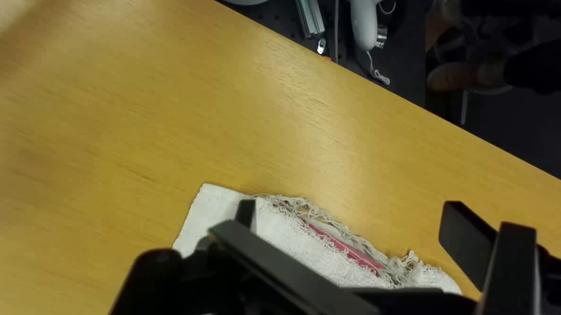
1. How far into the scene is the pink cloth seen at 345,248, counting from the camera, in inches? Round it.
The pink cloth seen at 345,248 lies at roughly 15 in from the camera.
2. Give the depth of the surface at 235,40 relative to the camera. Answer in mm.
From where the picture was taken, the surface at 235,40 is about 368 mm away.
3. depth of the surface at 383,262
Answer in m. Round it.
The estimated depth of the surface at 383,262 from the camera is 0.40 m.
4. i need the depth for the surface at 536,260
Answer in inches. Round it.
In camera coordinates, the surface at 536,260 has a depth of 4 in.
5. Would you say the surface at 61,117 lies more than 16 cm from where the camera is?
yes
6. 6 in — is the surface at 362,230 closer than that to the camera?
no
